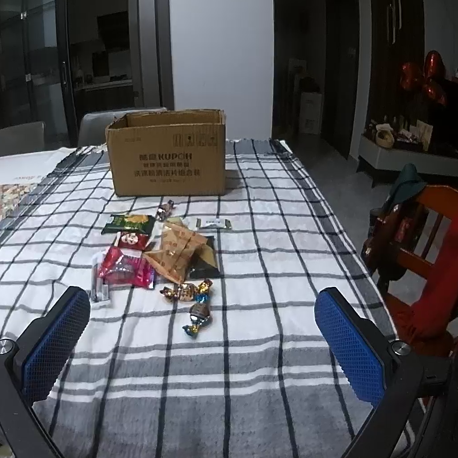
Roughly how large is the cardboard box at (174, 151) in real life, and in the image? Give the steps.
True span ≈ 22.7 cm
Edge pixels: (109, 153), (224, 151)
Span in pixels = √((224 - 109)² + (153 - 151)²) = 115 px
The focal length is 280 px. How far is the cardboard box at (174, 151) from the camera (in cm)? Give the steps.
Depth = focal length × true span / span in pixels = 280 × 22.7 / 115 = 55.3 cm
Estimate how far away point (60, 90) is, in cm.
163.1
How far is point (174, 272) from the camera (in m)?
0.357
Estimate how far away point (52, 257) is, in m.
0.402
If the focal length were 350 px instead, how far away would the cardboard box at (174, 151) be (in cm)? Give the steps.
Depth = focal length × true span / span in pixels = 350 × 22.7 / 115 = 69.1 cm
